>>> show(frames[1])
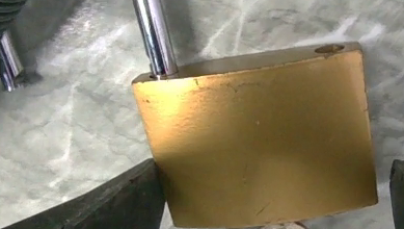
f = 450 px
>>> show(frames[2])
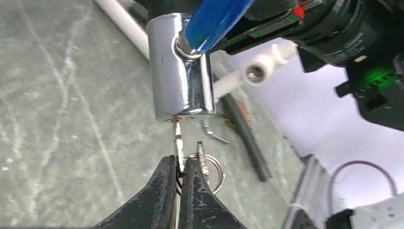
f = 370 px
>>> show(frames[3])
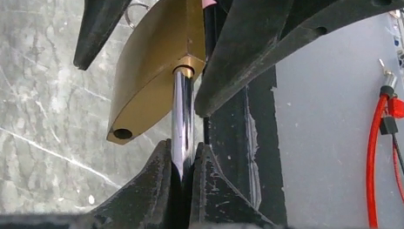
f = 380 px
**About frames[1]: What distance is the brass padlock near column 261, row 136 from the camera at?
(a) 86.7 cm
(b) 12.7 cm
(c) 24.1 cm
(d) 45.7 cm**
b

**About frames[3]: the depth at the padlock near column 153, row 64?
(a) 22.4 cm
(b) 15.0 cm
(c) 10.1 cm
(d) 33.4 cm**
b

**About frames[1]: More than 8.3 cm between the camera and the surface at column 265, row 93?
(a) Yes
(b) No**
a

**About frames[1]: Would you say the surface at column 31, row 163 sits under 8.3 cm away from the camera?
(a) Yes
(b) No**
b

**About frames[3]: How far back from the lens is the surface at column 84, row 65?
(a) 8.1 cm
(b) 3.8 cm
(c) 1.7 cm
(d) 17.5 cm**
d

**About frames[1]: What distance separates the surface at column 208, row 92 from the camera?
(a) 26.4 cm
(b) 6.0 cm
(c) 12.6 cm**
c

